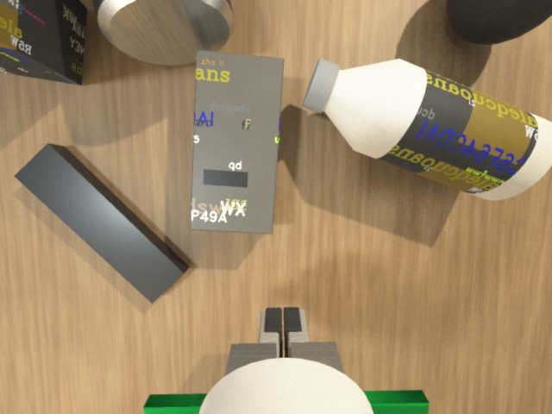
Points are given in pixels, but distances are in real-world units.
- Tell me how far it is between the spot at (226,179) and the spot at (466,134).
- 5.6 in
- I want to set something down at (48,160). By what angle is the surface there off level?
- 0 degrees
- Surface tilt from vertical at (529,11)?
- 29 degrees
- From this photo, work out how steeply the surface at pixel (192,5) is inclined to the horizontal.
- 90 degrees
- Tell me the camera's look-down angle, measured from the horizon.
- 84 degrees
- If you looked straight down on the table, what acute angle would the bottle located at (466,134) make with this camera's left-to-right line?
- 19 degrees
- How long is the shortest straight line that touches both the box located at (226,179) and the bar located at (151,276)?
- 1.3 in
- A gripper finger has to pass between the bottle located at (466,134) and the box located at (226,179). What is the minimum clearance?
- 0.6 in
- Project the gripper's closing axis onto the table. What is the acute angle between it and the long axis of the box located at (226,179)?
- 85 degrees
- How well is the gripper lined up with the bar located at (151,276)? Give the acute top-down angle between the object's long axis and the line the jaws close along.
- 48 degrees
